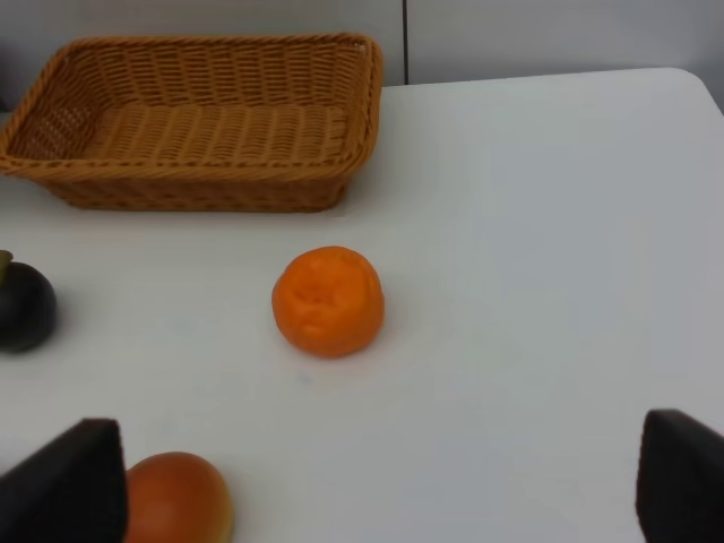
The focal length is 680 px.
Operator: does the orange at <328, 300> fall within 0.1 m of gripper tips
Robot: nope
